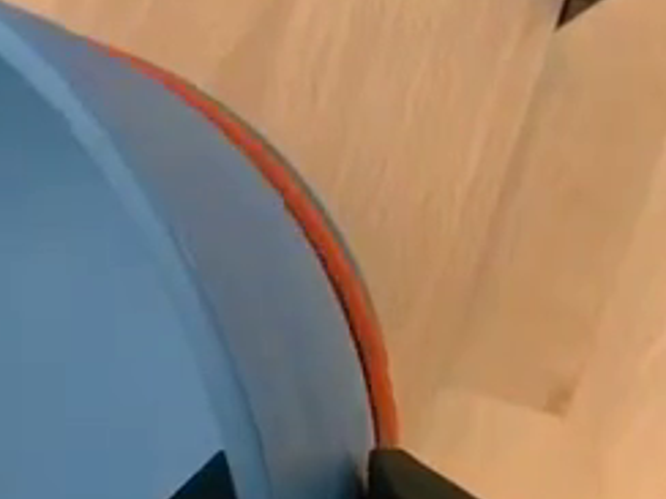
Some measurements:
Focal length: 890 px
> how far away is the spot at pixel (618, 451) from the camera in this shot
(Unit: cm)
30.5 centimeters, roughly.
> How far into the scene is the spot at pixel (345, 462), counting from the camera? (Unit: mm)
It's 110 millimeters away.
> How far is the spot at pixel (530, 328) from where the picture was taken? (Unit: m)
It's about 0.303 meters away.
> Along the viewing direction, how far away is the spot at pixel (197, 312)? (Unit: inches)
Depth: 3.3 inches.
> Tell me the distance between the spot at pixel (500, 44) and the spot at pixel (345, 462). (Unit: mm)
Best guess: 176 millimeters.
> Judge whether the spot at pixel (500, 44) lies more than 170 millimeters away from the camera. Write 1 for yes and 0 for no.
1
